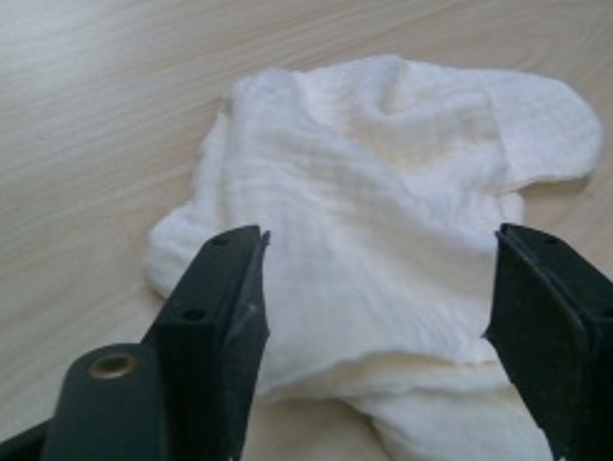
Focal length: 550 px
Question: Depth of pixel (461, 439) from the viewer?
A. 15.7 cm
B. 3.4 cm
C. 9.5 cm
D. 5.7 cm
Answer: A

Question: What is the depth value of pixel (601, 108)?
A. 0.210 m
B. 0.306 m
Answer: B

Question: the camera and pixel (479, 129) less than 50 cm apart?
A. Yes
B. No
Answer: A

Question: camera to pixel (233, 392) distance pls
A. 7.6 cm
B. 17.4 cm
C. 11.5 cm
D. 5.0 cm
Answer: A

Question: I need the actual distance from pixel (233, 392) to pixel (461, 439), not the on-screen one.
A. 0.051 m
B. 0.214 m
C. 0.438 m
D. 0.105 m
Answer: D

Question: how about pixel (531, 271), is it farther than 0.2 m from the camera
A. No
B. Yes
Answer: A

